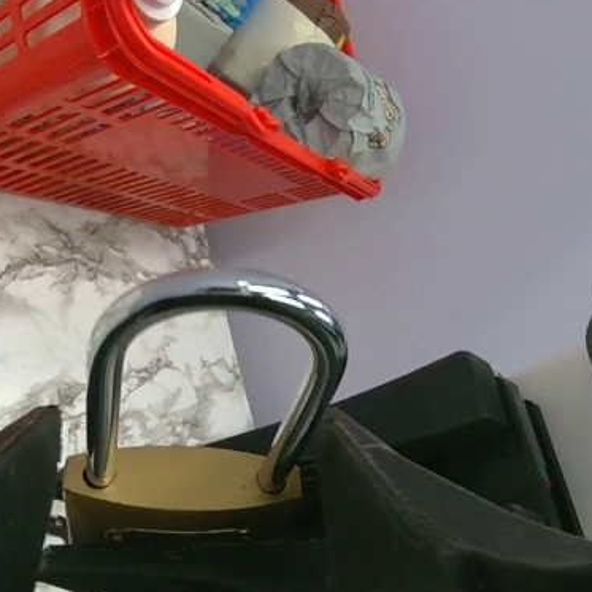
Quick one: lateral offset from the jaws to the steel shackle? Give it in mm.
14 to the right
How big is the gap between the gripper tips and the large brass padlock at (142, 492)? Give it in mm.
20
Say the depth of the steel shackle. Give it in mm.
100
